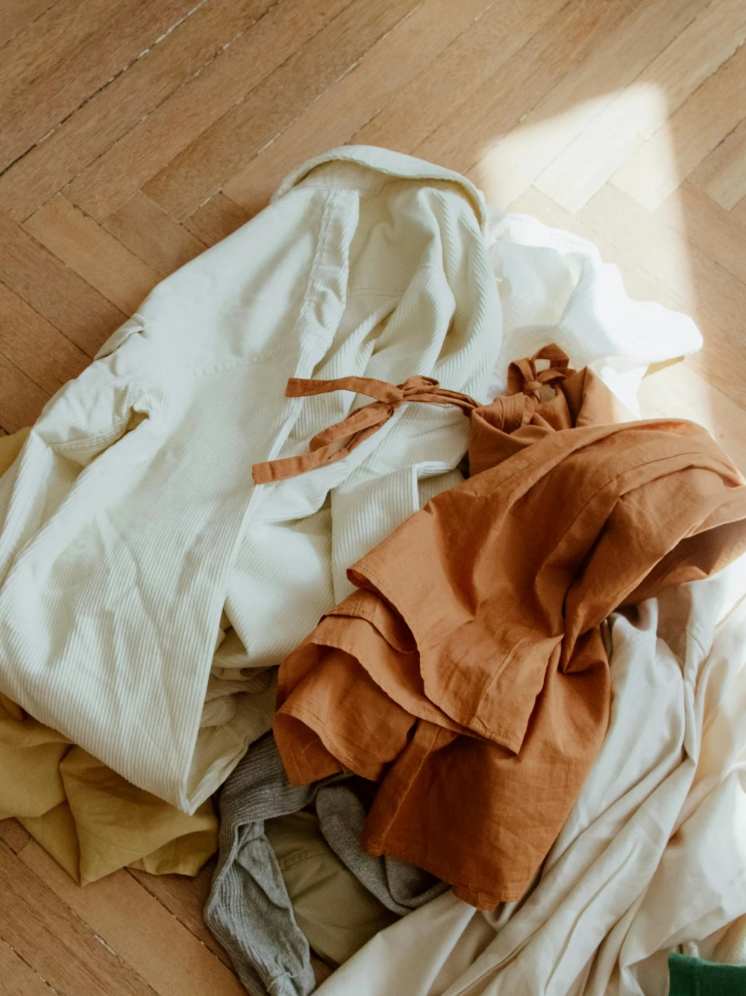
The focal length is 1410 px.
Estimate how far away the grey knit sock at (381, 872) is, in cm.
118.2
